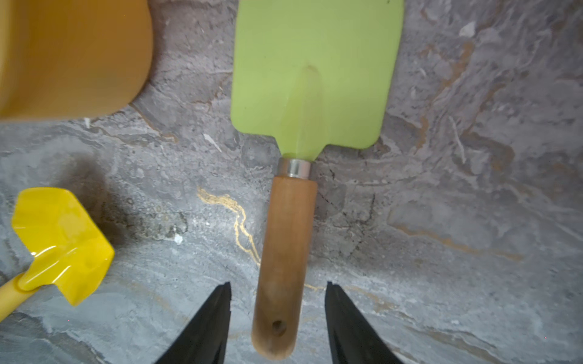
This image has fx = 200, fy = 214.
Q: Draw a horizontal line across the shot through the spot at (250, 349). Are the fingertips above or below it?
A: Above
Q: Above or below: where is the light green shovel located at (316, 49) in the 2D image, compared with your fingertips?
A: Above
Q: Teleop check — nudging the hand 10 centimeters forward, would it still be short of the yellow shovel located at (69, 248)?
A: No
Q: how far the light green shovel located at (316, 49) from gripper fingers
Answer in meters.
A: 0.111 meters
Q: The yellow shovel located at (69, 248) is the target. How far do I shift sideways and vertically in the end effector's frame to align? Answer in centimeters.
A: Left by 15.7 centimeters / down by 2.3 centimeters
